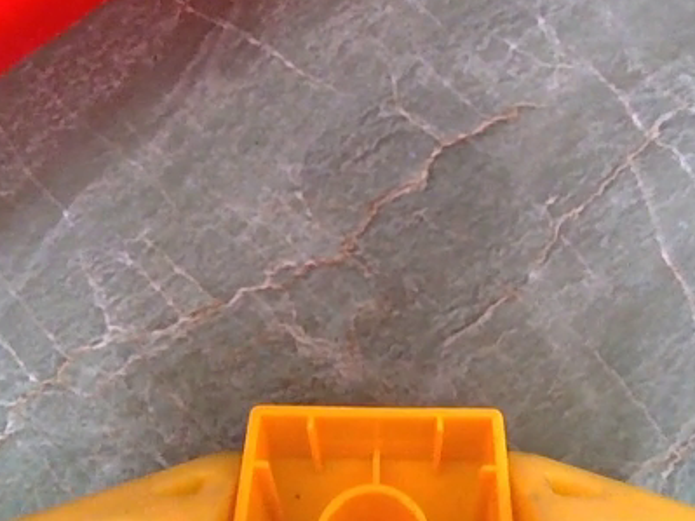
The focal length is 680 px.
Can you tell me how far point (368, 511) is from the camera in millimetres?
81

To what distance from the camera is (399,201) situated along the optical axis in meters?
0.091

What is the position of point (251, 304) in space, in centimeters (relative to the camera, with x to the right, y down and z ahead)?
(-1.3, 0.6, 9.5)

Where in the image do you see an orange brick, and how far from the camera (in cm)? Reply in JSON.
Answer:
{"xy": [373, 514], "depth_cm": 8.1}

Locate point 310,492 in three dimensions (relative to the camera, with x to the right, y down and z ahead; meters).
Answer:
(-0.005, 0.029, 0.088)

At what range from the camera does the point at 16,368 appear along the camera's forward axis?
9.8 cm

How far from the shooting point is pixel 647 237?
0.089m

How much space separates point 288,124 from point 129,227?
26mm

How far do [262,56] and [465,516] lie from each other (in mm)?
65

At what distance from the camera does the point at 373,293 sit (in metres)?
0.093

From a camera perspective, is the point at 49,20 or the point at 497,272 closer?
the point at 49,20

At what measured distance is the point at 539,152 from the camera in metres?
0.089

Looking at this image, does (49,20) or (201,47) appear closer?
(49,20)

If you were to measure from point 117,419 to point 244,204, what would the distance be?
35 mm

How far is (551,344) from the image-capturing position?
0.092 metres

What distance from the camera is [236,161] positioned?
9.2 centimetres

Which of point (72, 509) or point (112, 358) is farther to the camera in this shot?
point (112, 358)
